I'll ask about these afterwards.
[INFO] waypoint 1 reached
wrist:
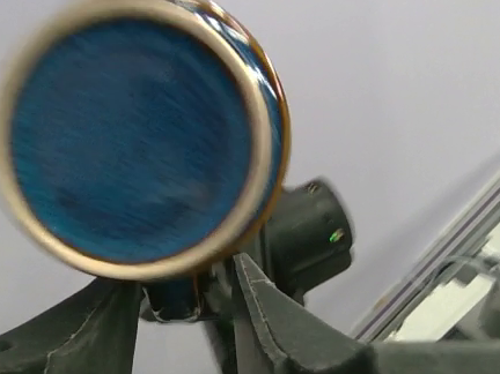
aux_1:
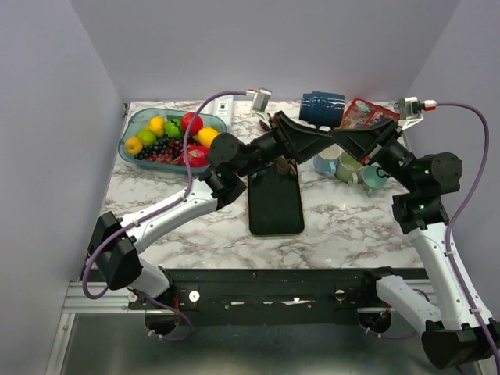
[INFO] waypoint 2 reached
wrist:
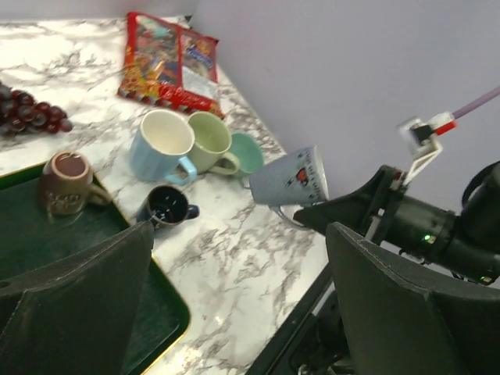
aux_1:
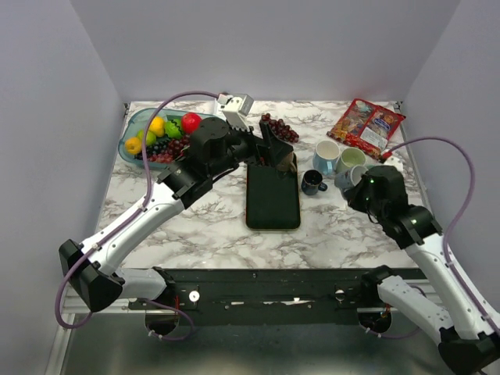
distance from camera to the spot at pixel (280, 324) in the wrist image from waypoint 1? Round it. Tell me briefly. Roughly 3 inches from the viewpoint.
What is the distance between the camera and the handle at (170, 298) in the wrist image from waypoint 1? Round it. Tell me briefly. Roughly 5 inches.
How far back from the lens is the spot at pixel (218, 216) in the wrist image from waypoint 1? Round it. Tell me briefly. Close to 4 inches.
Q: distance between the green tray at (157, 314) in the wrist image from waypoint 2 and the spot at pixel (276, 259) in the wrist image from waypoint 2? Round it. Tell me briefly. That's roughly 10 inches.
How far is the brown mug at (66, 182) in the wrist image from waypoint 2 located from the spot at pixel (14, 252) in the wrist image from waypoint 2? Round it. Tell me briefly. Best guess: 5 inches.
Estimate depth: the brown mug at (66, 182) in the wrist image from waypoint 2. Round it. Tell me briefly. That's 15 inches.
